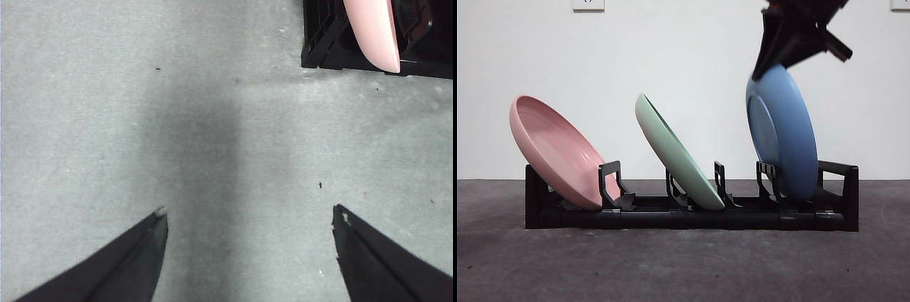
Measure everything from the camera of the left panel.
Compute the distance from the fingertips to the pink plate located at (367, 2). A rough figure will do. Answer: 16 centimeters away.
